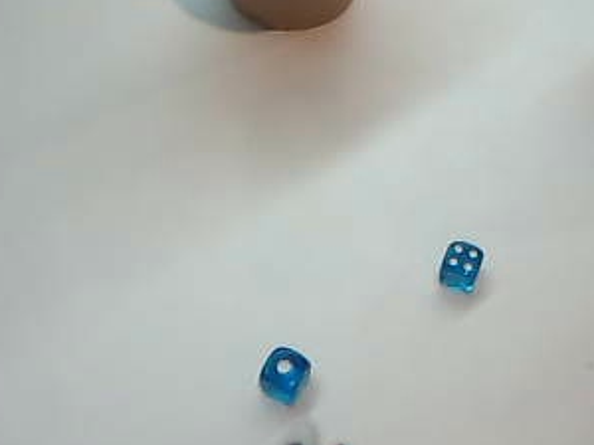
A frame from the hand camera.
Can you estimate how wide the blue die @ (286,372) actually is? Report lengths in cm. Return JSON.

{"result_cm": 1.4}

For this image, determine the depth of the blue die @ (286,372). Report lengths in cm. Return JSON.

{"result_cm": 25.5}

